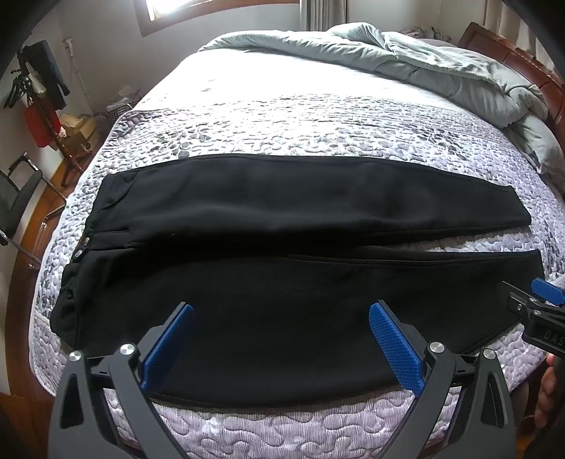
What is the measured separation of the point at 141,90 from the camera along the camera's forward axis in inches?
54.50

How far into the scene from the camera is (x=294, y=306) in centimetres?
20.9

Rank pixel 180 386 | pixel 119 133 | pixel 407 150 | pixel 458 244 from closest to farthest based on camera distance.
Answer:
pixel 180 386
pixel 458 244
pixel 407 150
pixel 119 133

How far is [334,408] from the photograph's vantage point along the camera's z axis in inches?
6.32

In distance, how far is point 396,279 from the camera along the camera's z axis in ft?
0.704

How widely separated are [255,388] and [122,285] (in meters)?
0.189

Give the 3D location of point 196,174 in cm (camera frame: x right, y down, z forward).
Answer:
(-12.9, -9.8, 30.0)

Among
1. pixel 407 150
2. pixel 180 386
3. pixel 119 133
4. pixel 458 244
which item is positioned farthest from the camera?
pixel 119 133

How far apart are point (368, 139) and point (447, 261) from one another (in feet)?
0.888

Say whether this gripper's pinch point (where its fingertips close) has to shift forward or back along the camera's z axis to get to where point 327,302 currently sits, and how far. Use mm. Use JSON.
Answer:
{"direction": "forward", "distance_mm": 80}

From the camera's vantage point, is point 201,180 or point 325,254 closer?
point 325,254

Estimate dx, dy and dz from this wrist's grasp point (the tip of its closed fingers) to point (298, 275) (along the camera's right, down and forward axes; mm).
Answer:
(18, 2, 93)

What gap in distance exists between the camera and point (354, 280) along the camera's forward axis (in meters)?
0.218

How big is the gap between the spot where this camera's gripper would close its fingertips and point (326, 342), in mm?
99

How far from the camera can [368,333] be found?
7.56 inches

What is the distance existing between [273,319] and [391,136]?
0.415 meters

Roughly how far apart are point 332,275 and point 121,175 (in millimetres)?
416

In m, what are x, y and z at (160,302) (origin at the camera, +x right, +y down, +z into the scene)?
(-0.132, 0.068, 0.203)

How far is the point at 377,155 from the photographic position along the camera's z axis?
1.106 feet

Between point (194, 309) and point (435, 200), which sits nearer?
point (194, 309)

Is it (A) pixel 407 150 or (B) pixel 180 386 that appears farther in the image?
(A) pixel 407 150

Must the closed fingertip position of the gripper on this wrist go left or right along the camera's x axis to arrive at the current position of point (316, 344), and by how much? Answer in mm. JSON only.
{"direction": "right", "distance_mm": 34}

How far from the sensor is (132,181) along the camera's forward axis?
0.314 m

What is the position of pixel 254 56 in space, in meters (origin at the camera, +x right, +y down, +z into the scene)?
(-0.133, -0.878, 0.758)

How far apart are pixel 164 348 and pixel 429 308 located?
25.1 cm

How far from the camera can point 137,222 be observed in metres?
0.243

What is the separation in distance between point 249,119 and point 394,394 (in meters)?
0.539
